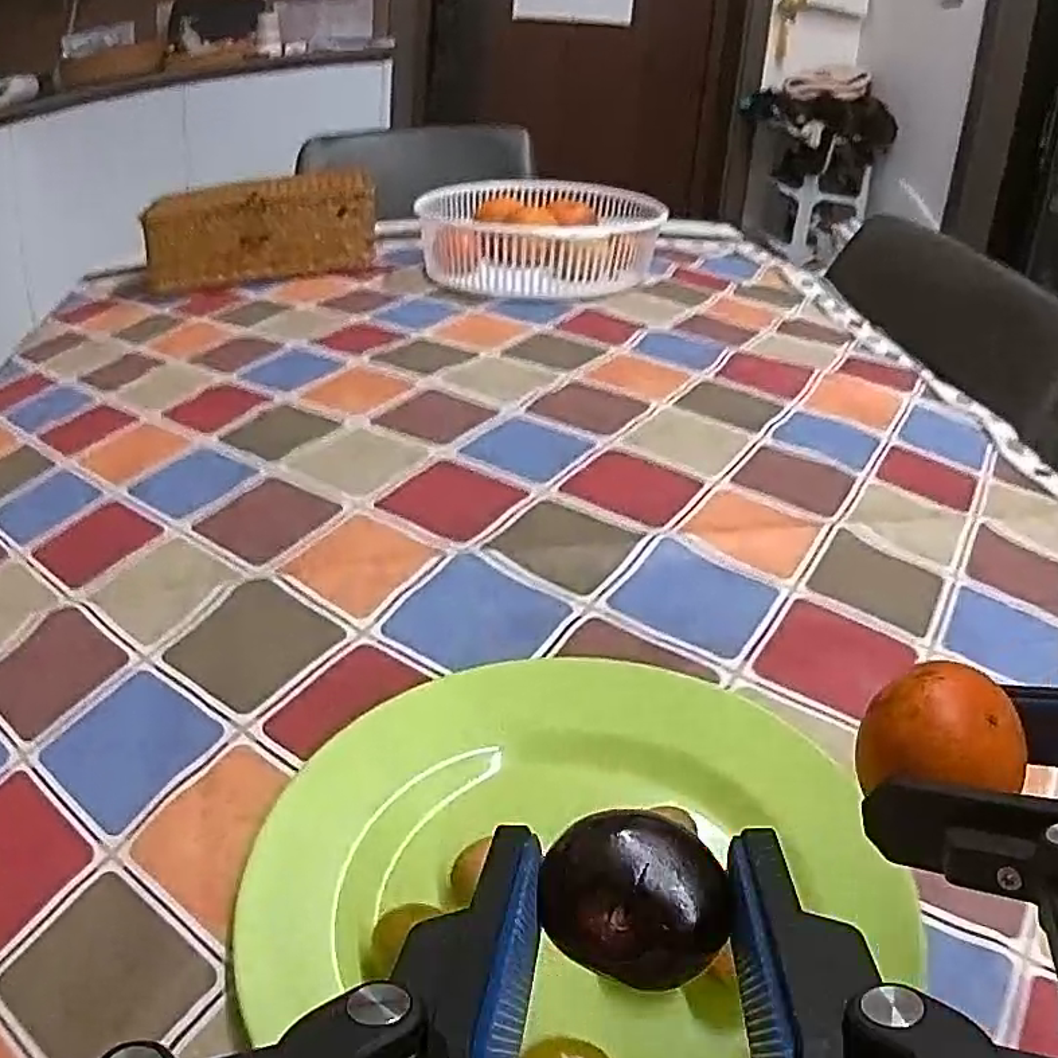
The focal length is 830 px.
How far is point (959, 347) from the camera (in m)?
0.682
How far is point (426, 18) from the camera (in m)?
1.649
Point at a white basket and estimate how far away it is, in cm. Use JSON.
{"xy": [490, 258], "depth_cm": 72.7}
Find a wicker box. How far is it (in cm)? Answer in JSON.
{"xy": [265, 229], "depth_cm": 71.6}
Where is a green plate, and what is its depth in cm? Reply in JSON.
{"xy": [542, 745], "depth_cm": 30.7}
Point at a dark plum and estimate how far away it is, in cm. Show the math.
Location: (631, 896)
Endpoints: (594, 970), (678, 825)
Size in the image = √((678 − 594)² + (970 − 825)²) = 168 px
True size ≈ 2.3 cm
Depth = focal length × true size / size in the image = 830 × 2.3 / 168 = 11.4 cm
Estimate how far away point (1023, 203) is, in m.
1.559
